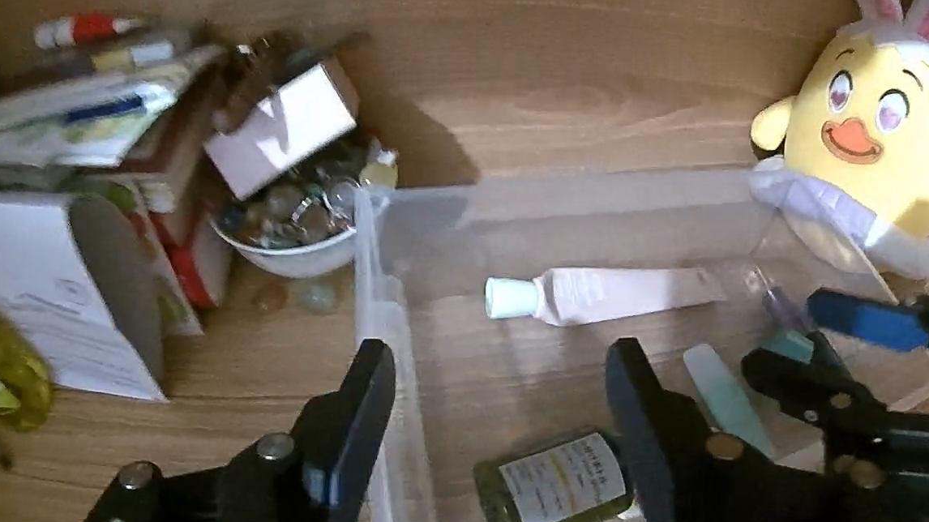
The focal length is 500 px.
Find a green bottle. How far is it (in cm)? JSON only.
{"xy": [559, 488], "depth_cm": 16.1}
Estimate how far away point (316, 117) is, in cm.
21.9
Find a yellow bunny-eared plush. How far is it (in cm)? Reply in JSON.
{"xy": [884, 156], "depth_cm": 24.4}
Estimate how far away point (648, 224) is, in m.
0.27
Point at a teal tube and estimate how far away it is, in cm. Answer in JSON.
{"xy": [729, 411], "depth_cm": 22.1}
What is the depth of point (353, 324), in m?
0.26
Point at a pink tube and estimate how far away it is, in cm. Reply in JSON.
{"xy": [608, 295], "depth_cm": 27.1}
